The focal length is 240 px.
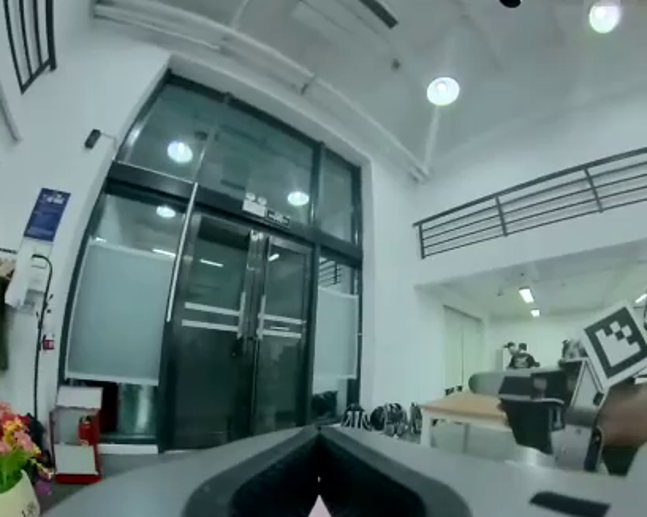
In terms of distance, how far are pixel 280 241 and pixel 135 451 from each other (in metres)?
2.721

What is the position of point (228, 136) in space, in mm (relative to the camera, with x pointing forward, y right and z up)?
(3020, -1234, 1673)

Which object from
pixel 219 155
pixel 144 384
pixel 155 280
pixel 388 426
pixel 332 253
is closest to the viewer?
pixel 144 384

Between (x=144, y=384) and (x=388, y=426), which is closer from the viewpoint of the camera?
(x=144, y=384)

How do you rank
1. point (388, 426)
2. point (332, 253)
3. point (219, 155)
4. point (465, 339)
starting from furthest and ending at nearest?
point (465, 339) > point (332, 253) > point (219, 155) > point (388, 426)

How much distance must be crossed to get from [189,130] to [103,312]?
7.671 ft

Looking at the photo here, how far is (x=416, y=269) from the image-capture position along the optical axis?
423.9 centimetres

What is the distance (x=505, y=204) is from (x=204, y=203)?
13.963 ft

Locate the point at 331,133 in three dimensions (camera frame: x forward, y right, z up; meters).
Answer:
(3.859, 0.139, 2.063)

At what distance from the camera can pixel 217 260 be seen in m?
2.414

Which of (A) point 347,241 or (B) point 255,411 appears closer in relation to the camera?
(B) point 255,411

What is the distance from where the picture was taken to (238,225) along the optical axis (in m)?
2.673

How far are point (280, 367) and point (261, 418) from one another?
2.000 ft

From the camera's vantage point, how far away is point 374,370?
2.997 m

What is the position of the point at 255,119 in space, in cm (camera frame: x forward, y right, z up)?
(340.4, -98.2, 212.4)

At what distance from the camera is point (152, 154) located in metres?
2.326

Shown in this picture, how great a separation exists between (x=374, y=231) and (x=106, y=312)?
3565 mm

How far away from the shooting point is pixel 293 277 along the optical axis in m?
2.955

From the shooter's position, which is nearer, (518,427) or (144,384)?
(518,427)

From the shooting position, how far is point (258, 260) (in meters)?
2.705

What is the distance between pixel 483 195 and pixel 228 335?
4.489 metres

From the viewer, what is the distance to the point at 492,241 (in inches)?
133.21

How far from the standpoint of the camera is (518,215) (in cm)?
325.3
